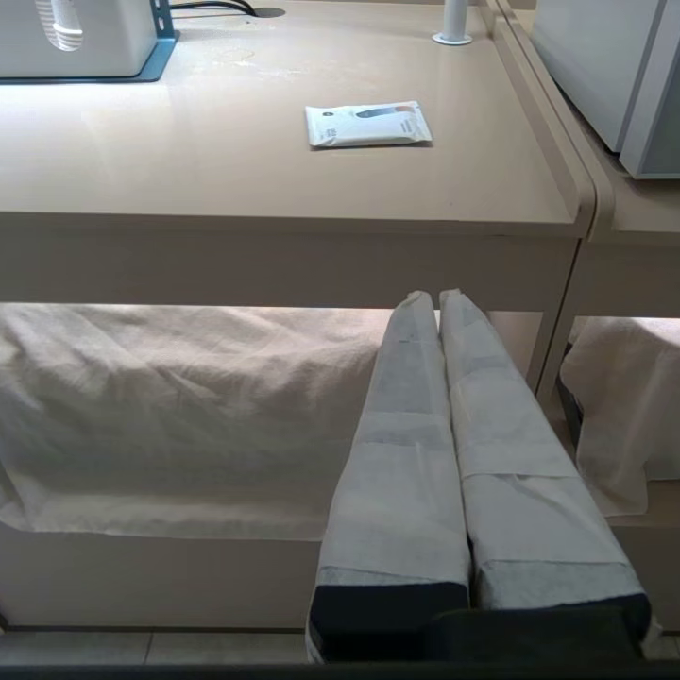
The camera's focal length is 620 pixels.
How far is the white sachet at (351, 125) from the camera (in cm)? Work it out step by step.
Actual size: about 12.3 cm
Edges: (308, 128), (425, 122)
Size in the image = sqrt((425 - 308)^2 + (128 - 122)^2) = 117 px
Distance = focal length * actual size / size in the image = 620 * 12.3 / 117 = 65.2 cm
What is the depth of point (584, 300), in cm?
59.7
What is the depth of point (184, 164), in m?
0.586
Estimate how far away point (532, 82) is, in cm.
70.4
